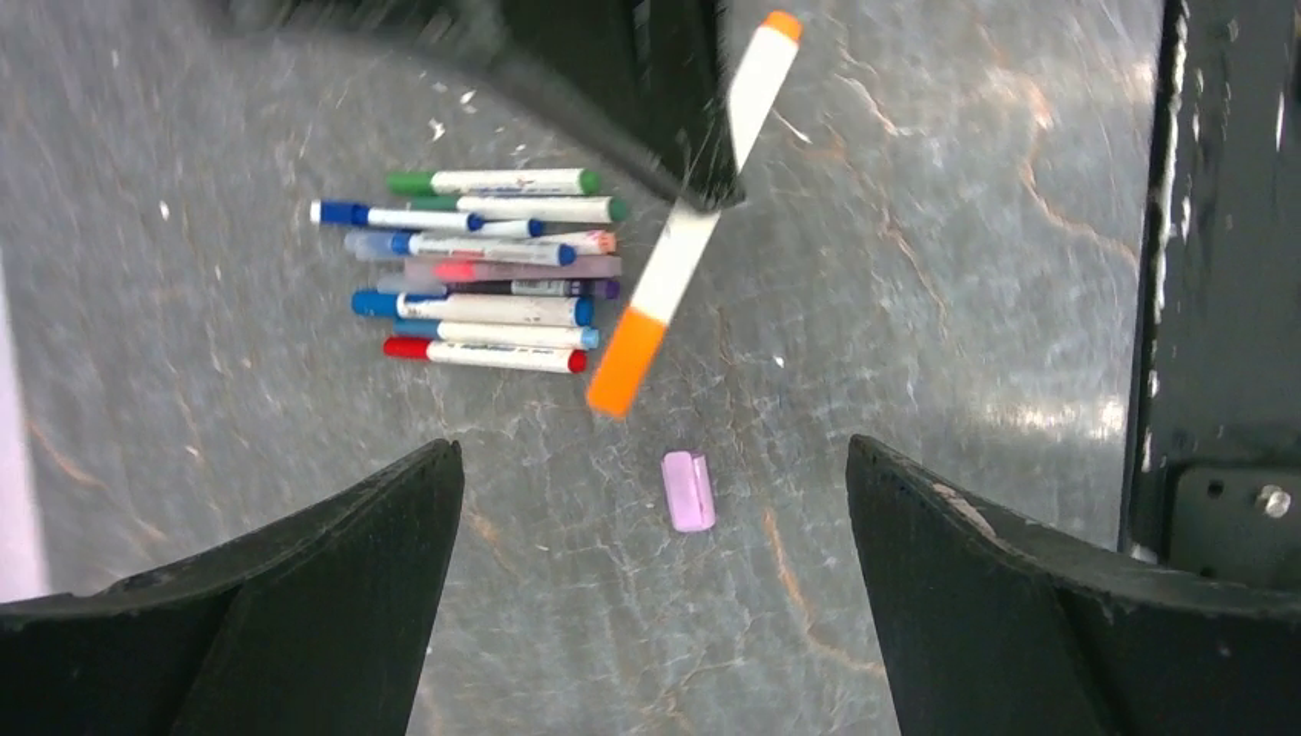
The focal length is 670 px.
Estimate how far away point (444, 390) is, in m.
0.388
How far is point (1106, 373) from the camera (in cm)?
30.3
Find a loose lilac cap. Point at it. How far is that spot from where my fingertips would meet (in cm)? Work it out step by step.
Where the fingertips would meet: at (652, 453), depth ~ 14.9 cm
Loose lilac cap: at (689, 491), depth ~ 34.2 cm
Ahead = object depth - fingertip depth = 34.2 - 14.9 = 19.3 cm
Right of the fingertips ~ 1.7 cm
Down from the fingertips ~ 4.4 cm
Total distance = sqrt(ahead**2 + right**2 + down**2) = sqrt(19.3**2 + 1.7**2 + 4.4**2) = 19.9 cm
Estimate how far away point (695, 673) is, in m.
0.373
